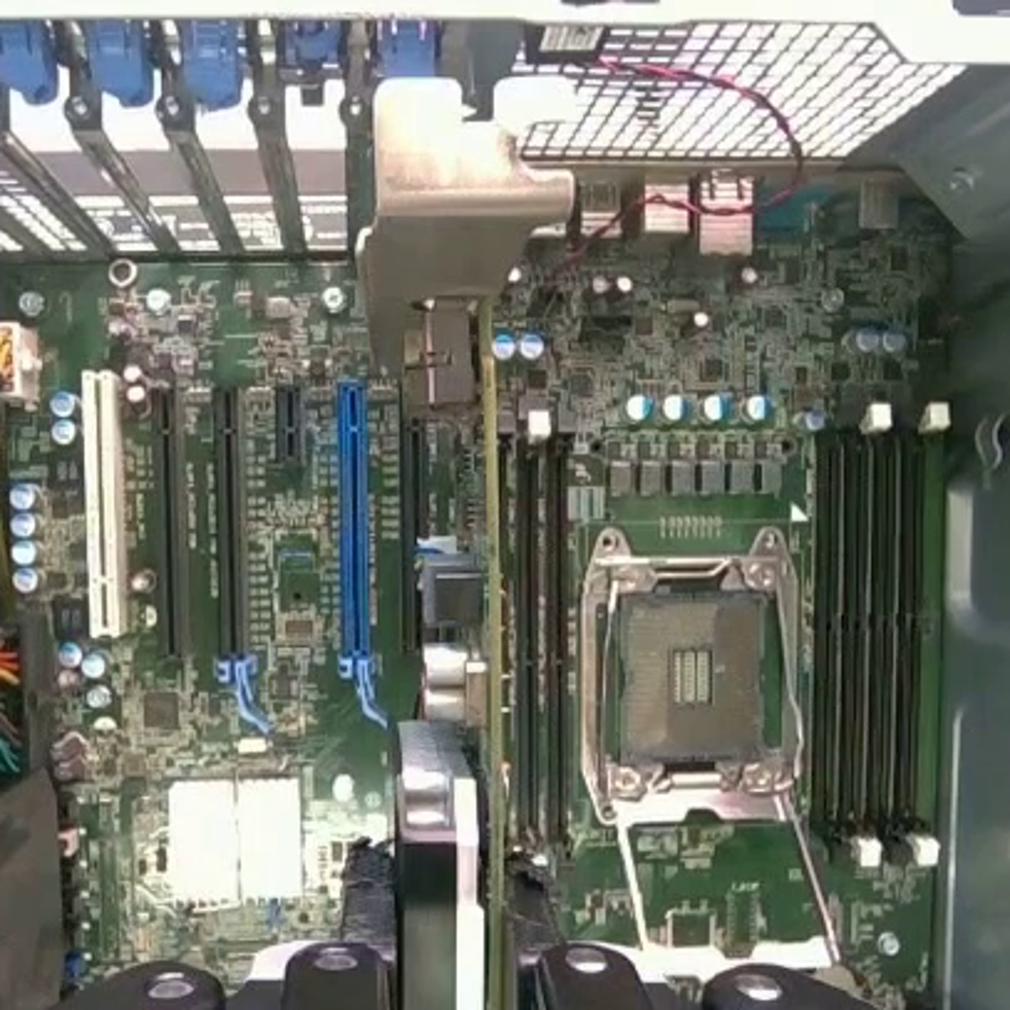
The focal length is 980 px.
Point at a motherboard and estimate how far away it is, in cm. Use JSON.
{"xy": [239, 505], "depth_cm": 33.0}
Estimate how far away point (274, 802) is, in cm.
33.3
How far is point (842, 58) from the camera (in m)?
0.22
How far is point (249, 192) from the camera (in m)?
0.26
